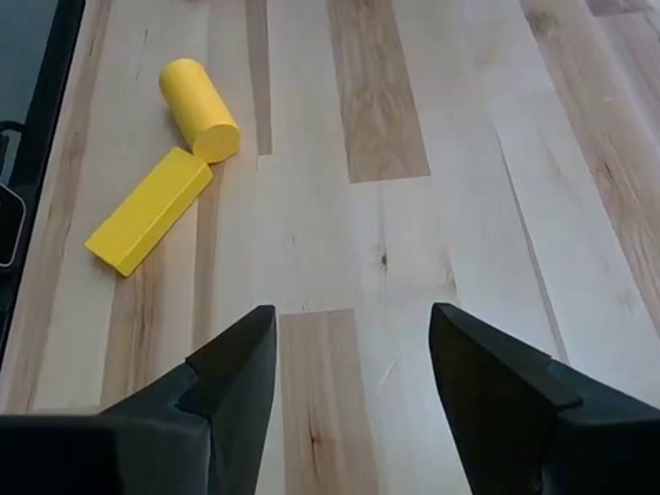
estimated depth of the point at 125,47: 0.311 metres
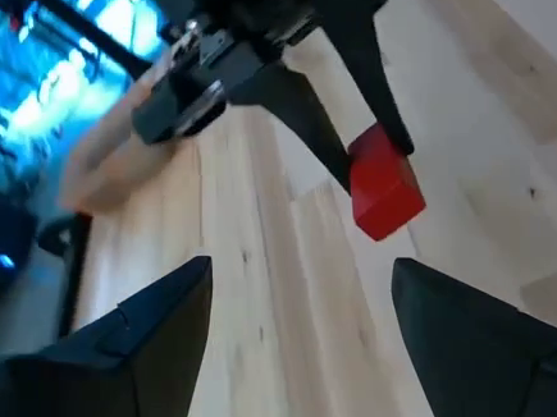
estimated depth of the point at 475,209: 0.265 metres
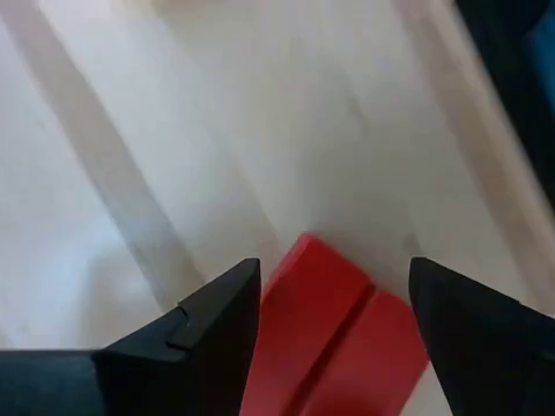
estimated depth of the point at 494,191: 0.134 metres
